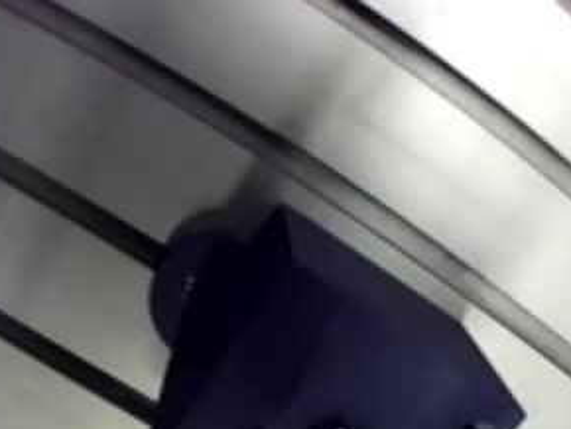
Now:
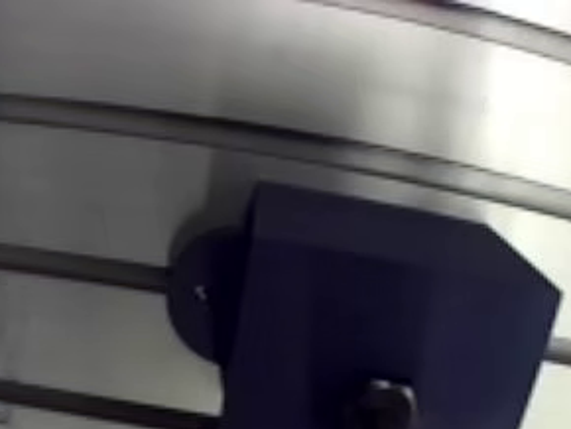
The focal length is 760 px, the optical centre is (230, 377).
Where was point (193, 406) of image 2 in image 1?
[133, 381]
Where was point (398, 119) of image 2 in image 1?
[425, 197]
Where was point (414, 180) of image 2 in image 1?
[414, 258]
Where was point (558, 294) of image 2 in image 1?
[521, 414]
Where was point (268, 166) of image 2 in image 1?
[297, 193]
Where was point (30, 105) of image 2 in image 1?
[105, 42]
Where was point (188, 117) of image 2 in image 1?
[244, 117]
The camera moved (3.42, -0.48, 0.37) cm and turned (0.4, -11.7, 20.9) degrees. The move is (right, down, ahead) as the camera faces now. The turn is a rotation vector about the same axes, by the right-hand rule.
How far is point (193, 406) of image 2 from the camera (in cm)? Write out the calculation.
In image 1: (133, 381)
Lens distortion: small
With the camera's turn undone = (133, 381) rotated by (-0.4, 11.7, -20.9) degrees = (294, 392)
Shift in x = 294 − 193 = 101 px
Pixels from centre = 294 − 230 = 64 px
Depth = (focal length × move right − pixels from centre × move ahead) ÷ shift = (760 × 3.42 − 64 × 0.37) ÷ 101 = (2599.2 − 23.68) ÷ 101 = 2575.52 ÷ 101 = 25.5 cm
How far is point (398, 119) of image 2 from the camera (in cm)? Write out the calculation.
In image 1: (425, 197)
Lens distortion: too large to triangulate
Depth ≈ 21.7 cm
